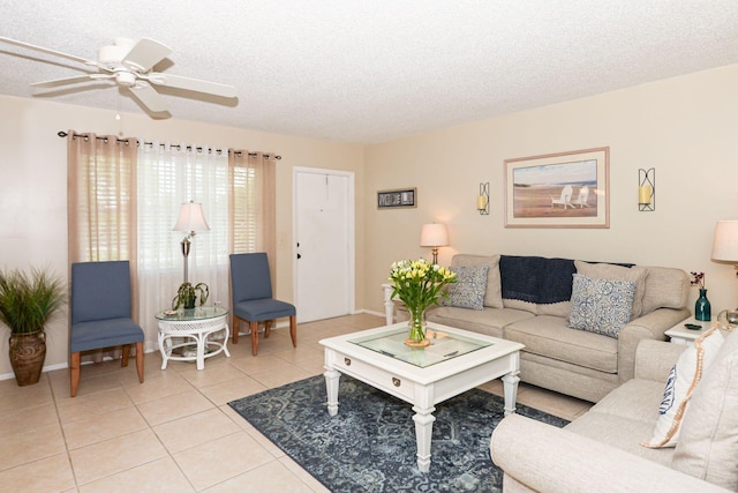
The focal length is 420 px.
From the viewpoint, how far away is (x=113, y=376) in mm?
3660

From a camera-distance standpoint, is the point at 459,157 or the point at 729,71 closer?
the point at 729,71

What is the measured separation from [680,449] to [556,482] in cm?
39

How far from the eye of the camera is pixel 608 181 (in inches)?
146

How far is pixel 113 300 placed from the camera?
382cm

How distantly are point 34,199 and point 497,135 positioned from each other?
14.7 feet

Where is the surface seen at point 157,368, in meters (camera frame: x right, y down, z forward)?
(-1.94, 1.12, 3.85)

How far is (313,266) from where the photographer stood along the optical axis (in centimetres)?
573

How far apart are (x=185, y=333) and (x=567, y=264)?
3466 mm

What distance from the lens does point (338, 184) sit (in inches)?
235

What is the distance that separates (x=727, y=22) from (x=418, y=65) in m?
1.77

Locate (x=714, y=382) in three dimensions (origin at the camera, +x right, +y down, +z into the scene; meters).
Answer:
(1.00, 0.39, 1.21)

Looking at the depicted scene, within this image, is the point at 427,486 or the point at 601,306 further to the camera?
the point at 601,306

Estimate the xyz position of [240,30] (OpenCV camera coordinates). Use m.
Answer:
(-0.74, -1.24, 2.41)

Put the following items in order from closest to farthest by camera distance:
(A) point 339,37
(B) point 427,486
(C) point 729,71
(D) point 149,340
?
(B) point 427,486, (A) point 339,37, (C) point 729,71, (D) point 149,340

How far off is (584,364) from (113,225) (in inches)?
168

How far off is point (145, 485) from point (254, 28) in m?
2.51

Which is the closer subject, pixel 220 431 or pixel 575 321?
pixel 220 431

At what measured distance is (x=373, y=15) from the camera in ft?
7.41

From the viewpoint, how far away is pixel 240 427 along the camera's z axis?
2742 millimetres

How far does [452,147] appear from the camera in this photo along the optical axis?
4918mm

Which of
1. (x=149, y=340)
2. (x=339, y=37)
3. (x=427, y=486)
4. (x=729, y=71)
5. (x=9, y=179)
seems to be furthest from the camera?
(x=149, y=340)

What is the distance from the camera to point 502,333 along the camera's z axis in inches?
134
